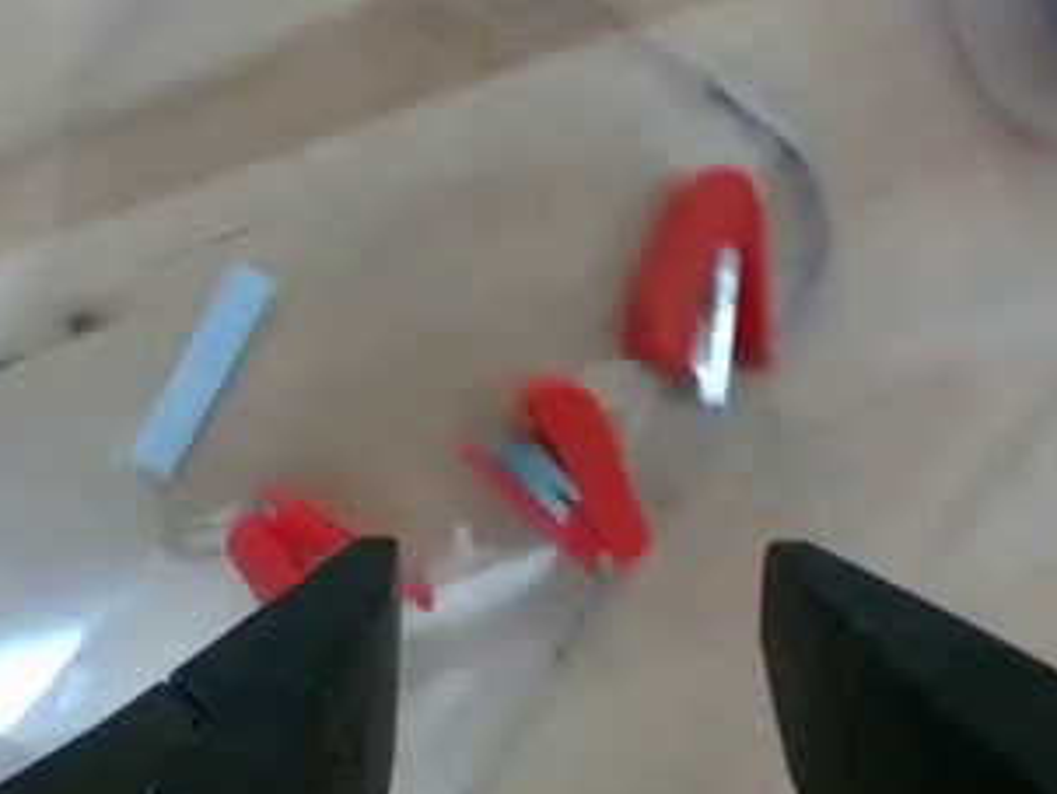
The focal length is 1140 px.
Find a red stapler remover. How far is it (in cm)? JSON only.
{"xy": [694, 334], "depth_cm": 23.3}
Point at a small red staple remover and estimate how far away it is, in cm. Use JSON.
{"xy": [554, 466], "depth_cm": 23.3}
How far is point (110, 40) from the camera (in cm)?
22.2
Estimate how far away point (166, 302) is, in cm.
22.5
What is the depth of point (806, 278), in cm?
23.7
